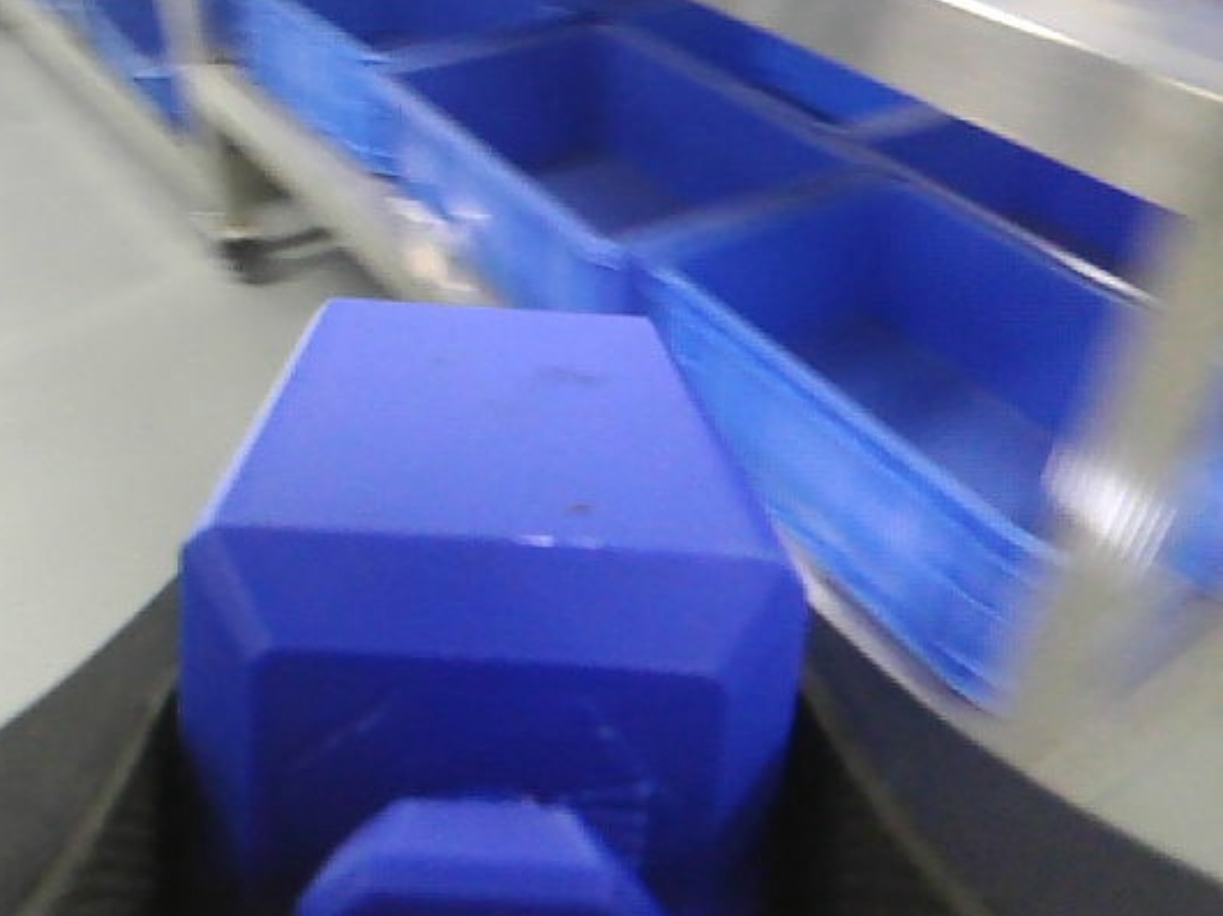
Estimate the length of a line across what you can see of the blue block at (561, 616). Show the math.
Physical size ≈ 4.8 cm
Edges: (183, 596), (801, 630)
Size in the image = √((801 − 183)² + (630 − 596)²) = 619 px
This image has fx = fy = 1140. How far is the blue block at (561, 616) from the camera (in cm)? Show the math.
Depth = focal length × physical size ÷ size in the image = 1140 × 4.8 ÷ 619 = 8.8 cm
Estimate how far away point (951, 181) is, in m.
1.159
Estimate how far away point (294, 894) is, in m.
0.089
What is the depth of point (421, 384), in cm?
12.1
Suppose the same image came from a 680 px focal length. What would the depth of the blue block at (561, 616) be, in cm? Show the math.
Depth = focal length × physical size ÷ size in the image = 680 × 4.8 ÷ 619 = 5.3 cm
